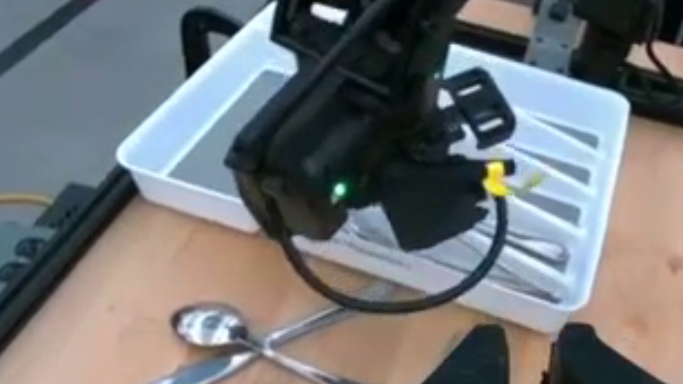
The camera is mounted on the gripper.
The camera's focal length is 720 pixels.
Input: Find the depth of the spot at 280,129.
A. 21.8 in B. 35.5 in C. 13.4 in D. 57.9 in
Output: C.
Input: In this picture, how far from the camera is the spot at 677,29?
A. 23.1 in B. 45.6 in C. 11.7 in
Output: B.
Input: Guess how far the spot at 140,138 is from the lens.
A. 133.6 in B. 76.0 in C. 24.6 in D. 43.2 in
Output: C.
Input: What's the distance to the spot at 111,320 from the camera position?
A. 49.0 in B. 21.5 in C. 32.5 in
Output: B.
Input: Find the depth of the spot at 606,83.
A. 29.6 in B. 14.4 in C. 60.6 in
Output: A.
